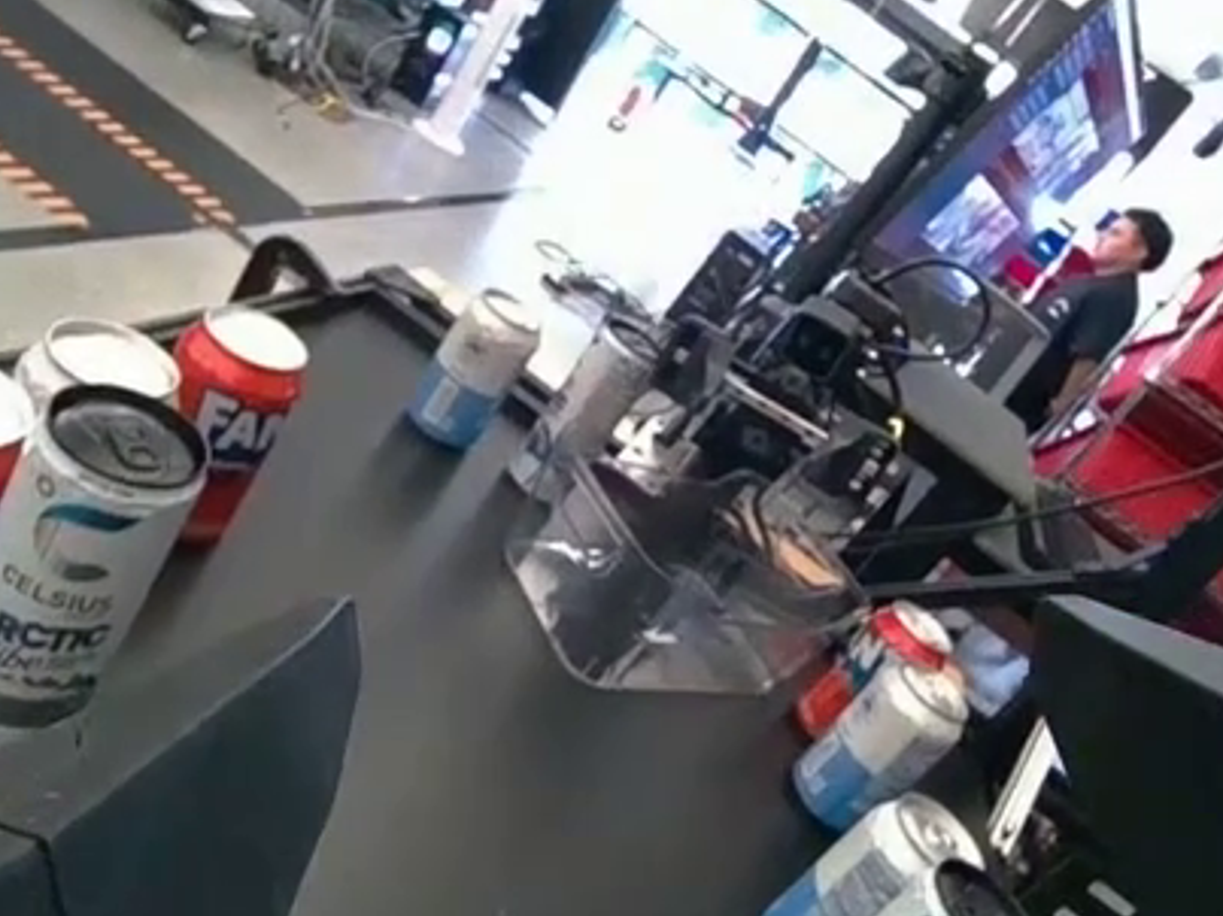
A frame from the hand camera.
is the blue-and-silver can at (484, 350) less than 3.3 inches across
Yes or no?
Yes.
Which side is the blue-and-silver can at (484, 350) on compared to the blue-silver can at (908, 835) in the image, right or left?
Left.
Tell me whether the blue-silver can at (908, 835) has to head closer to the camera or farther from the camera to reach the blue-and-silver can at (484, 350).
Farther.
